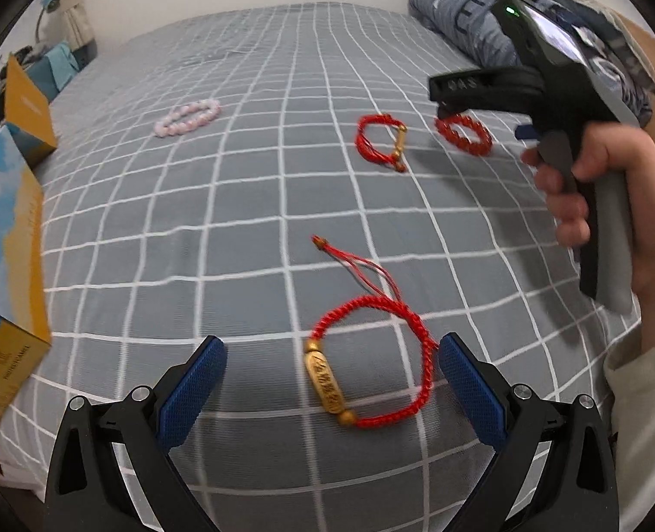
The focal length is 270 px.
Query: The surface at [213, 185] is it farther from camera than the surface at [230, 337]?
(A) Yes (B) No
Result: A
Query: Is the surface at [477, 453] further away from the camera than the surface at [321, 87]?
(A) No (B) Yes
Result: A
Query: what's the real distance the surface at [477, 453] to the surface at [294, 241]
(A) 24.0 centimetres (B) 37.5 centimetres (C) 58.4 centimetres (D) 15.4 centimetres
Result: D
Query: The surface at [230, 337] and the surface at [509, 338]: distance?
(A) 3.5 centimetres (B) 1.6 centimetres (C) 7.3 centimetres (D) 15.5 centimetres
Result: D
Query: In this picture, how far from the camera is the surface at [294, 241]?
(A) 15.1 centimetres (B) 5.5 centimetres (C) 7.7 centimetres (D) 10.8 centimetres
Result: A
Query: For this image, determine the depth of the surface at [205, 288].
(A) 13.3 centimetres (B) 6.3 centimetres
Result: A
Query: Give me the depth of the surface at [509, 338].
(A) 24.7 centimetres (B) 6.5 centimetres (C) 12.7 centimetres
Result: C
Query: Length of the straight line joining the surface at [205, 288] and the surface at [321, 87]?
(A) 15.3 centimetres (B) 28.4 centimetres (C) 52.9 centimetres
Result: B
